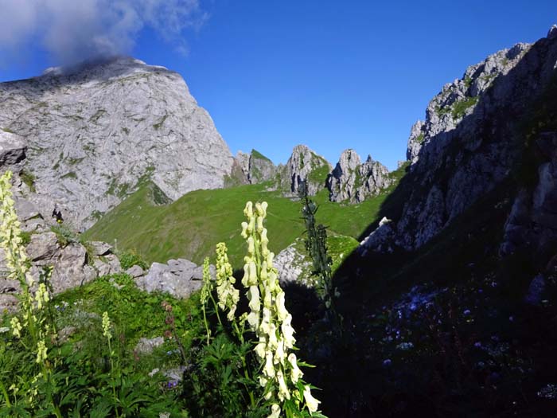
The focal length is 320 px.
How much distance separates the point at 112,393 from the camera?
17.0 ft

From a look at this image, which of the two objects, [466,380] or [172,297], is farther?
[172,297]

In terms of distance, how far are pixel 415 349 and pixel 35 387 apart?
898 cm

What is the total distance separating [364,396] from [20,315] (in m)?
11.3

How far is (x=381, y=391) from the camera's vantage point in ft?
16.5

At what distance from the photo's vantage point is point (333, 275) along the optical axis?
3325cm

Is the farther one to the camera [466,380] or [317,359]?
[317,359]

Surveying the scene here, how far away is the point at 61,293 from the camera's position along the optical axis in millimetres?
14102

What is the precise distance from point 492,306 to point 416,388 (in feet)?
16.5

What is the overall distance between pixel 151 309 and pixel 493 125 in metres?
49.4

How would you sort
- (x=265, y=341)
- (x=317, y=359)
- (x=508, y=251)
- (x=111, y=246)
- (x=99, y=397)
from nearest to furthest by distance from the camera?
1. (x=265, y=341)
2. (x=99, y=397)
3. (x=317, y=359)
4. (x=508, y=251)
5. (x=111, y=246)

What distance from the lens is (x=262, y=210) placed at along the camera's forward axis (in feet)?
9.73

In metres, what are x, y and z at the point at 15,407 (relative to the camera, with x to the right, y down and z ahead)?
(-3.51, 2.64, 4.26)

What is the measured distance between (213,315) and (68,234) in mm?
9139

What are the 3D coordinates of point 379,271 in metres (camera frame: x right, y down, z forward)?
(11.81, 7.23, 37.16)

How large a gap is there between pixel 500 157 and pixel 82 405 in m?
47.5

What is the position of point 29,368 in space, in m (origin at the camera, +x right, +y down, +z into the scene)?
(-4.48, 2.86, 5.73)

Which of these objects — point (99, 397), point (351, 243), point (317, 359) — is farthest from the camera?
point (351, 243)

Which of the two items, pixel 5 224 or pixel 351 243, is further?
pixel 351 243

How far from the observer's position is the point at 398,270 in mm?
32812

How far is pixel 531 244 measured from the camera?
38.4ft

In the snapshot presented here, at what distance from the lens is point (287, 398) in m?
2.56

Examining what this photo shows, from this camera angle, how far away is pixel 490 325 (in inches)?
230
